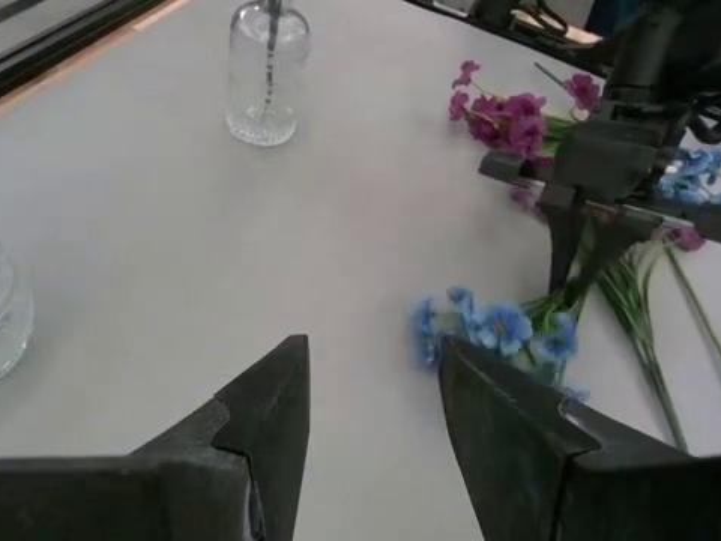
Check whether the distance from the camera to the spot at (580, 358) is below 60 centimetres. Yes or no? Yes
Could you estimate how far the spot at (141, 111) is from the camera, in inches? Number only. 16.5
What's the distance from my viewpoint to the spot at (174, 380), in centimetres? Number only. 28.2
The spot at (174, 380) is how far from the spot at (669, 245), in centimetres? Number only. 47.6
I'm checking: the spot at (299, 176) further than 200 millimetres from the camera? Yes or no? Yes
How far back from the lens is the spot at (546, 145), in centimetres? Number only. 53.3
